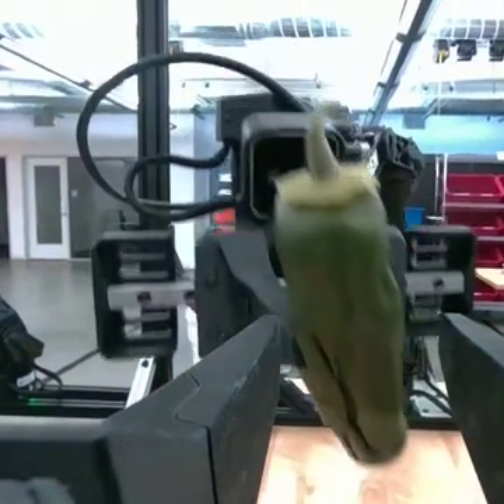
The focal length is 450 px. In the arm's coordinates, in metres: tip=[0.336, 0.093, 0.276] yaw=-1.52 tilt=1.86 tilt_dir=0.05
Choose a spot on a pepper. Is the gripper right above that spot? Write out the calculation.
Pepper: at (342, 322)
Where the gripper would land: (359, 331)
Offset right in the picture ~ -0.004 m
Offset up in the picture ~ 0.005 m
Picture right, in the arm's axes = (cos(yaw), sin(yaw)) = (cos(-1.52), sin(-1.52)) = (0.051, -0.999)
Picture up, in the arm's axes = (-sin(yaw), cos(yaw)) = (0.999, 0.051)
Move = offset right * picture right + offset up * picture up = -0.004 * (0.051, -0.999) + 0.005 * (0.999, 0.051) = (0.005, 0.004) m
Target = tip + move = (0.336, 0.093) + (0.005, 0.004) = (0.341, 0.097) m
Length of the move = sqrt(0.005**2 + 0.004**2) = 0.006 m
Lined up (within 0.02 m)? 0.006 < 0.02, so yes
